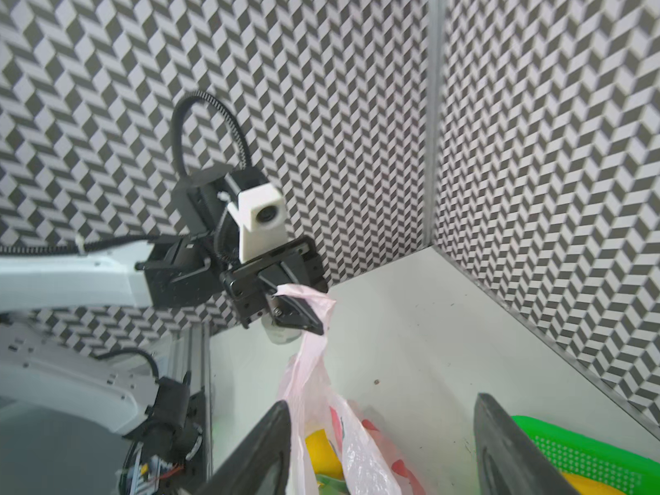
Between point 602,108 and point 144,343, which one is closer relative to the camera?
point 602,108

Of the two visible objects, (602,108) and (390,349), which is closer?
(602,108)

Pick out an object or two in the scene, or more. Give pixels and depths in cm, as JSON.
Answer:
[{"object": "clamped handle", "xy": [309, 300], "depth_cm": 24.8}]

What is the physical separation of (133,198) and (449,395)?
74.4 centimetres

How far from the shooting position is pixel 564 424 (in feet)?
1.397

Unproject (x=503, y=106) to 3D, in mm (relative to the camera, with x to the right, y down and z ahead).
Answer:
(366, -278, 541)

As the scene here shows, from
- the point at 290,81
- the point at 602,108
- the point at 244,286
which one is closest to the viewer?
the point at 244,286

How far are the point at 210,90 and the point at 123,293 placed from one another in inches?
16.57

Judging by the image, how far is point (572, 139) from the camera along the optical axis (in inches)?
16.89

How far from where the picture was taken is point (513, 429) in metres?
0.062

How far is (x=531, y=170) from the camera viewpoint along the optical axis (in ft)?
1.687

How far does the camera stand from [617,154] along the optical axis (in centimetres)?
36.8

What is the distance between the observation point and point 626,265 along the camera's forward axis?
37.9 cm

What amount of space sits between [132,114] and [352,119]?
43.9 cm

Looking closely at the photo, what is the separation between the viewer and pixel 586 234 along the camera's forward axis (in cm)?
43.4

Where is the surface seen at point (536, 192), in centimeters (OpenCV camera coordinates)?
(42.6, -10.7, 51.5)

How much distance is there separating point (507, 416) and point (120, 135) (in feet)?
2.334

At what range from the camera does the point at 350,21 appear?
612 mm
